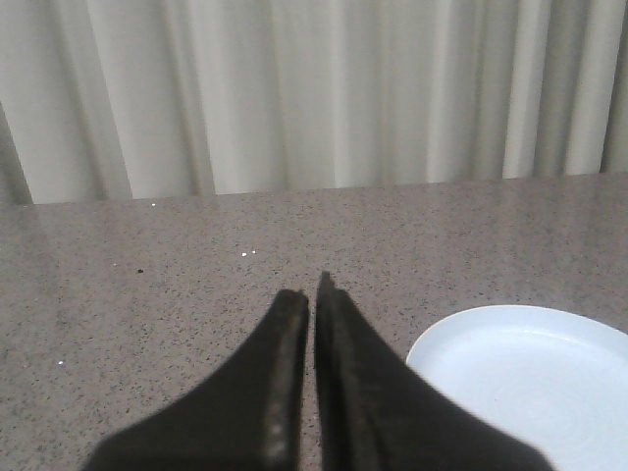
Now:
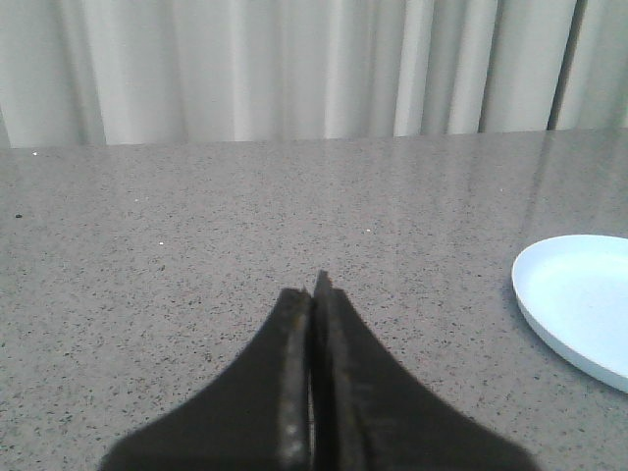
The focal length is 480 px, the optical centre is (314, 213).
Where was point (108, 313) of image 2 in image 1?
hidden
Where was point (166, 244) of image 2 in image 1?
hidden
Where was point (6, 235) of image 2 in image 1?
[128, 290]
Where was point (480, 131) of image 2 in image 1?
[603, 171]
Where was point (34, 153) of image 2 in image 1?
[152, 203]
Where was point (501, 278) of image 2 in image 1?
out of view
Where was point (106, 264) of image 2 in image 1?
[216, 324]
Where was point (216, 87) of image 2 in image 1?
[316, 135]
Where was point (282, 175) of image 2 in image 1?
[383, 225]
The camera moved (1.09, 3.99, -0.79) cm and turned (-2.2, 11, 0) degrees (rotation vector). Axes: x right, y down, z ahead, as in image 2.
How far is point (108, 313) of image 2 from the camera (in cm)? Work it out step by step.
In image 1: hidden, so can't triangulate
Depth ≈ 36.4 cm
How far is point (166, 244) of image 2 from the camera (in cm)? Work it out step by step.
In image 1: hidden, so can't triangulate
Depth ≈ 45.1 cm
